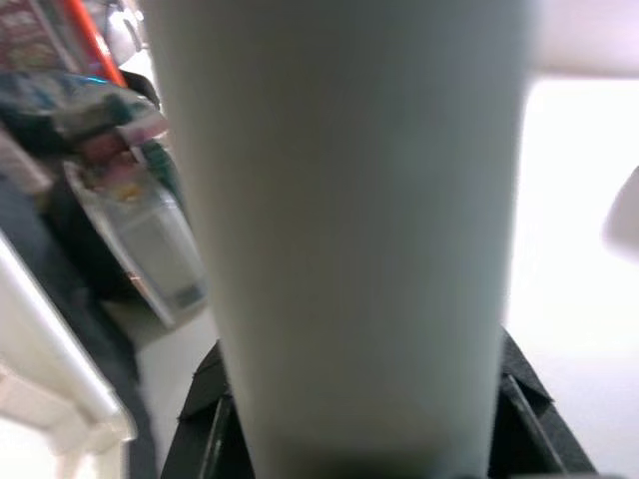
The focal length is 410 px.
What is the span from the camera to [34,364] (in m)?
0.36

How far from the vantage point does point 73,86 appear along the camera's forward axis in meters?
0.81

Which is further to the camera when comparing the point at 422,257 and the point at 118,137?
the point at 118,137

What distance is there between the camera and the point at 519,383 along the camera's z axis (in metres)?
0.07

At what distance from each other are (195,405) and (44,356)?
0.37 m

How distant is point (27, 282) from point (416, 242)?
0.38 meters

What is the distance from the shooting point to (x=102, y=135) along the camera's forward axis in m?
0.86

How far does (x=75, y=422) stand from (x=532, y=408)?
18.16 inches

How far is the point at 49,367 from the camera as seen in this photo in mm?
363

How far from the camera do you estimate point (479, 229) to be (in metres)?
0.05

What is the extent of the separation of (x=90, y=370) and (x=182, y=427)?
398 millimetres

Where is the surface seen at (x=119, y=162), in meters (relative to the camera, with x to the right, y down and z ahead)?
(-0.412, -0.160, 0.834)

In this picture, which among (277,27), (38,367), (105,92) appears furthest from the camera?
(105,92)

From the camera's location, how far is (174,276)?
771mm

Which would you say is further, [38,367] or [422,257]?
[38,367]

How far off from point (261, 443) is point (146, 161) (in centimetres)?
79.1

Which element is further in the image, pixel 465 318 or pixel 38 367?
pixel 38 367

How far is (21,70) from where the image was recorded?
0.78 meters

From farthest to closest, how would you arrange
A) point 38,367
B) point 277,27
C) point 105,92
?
1. point 105,92
2. point 38,367
3. point 277,27

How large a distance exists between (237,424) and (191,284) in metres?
0.78

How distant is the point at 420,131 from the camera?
4.3 cm

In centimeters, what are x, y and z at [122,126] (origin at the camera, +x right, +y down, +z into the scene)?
(-42.9, -24.6, 87.9)

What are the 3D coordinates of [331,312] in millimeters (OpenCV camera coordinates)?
(1, 9, 52)
